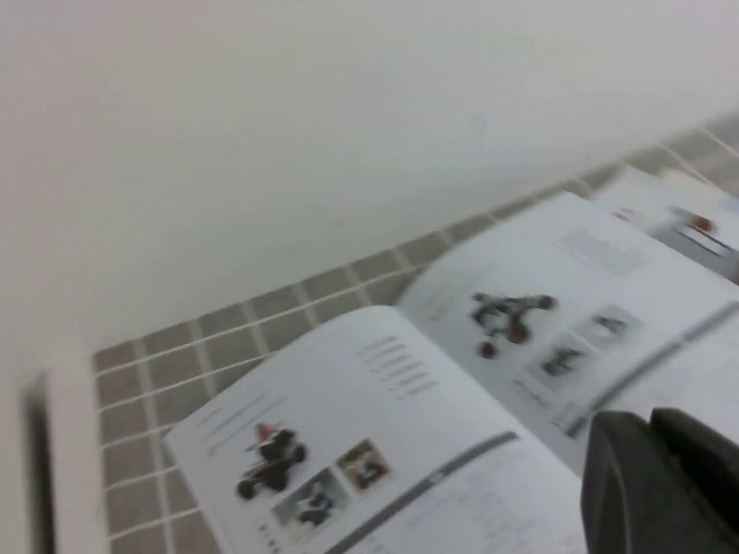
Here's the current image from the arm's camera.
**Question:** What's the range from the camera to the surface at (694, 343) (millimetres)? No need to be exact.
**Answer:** 523 millimeters

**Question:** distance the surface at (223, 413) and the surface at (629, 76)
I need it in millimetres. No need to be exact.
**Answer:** 462 millimeters

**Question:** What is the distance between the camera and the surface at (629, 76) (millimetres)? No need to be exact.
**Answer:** 636 millimeters

